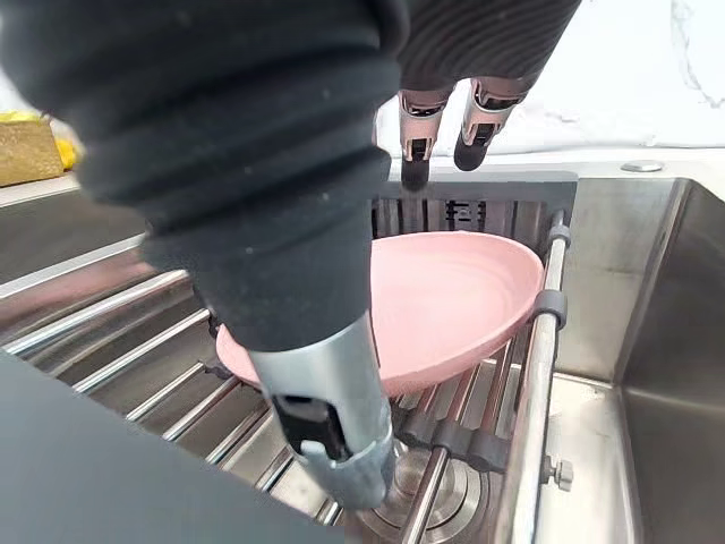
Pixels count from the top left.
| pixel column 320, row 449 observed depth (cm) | 6.8 |
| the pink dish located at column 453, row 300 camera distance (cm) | 24.6 |
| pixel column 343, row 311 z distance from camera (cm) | 6.1 |
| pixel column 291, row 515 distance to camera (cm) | 6.7 |
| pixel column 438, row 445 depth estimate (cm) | 16.8 |
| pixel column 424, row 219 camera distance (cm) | 33.7 |
